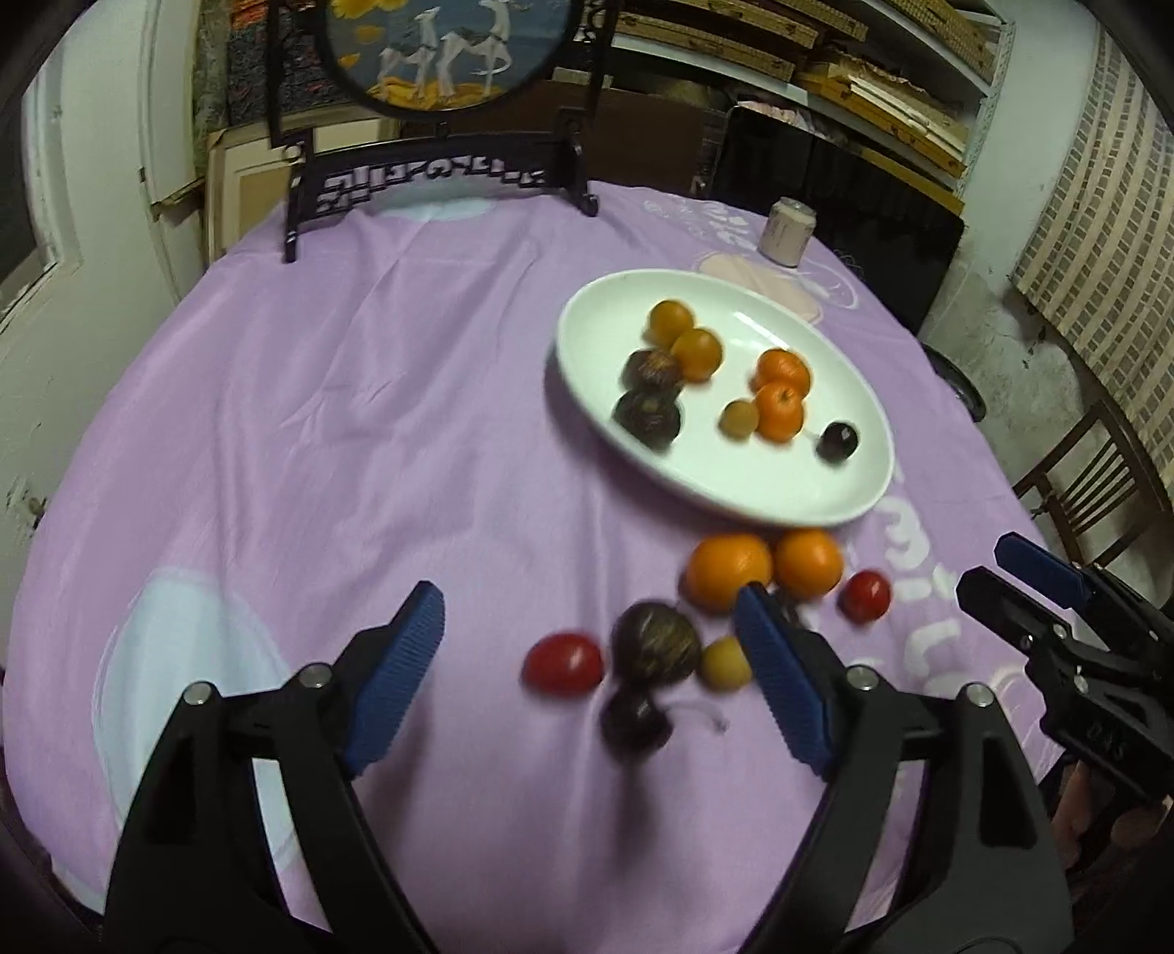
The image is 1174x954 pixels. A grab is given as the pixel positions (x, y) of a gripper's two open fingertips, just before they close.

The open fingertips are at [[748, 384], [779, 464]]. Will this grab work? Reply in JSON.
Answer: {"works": true}

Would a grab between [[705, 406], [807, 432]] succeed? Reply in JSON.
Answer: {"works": true}

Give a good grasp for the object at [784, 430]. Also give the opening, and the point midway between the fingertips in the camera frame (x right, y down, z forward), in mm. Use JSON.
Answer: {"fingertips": [[748, 393], [770, 450]], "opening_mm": 53, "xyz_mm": [116, -31, 290]}

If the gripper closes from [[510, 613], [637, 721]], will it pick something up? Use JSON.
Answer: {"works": false, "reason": "blocked"}

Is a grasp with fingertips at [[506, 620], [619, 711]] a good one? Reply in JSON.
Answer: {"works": false, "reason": "blocked"}

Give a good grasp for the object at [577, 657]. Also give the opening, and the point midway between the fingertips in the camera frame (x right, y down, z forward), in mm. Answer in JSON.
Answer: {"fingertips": [[528, 730], [591, 607]], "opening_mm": 62, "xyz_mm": [-11, 84, 174]}

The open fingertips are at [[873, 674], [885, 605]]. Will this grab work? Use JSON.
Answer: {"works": false, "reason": "finger_hits_object"}

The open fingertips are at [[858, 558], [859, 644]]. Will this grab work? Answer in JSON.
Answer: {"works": true}

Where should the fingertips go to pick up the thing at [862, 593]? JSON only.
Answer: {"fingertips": [[841, 564], [882, 637]]}

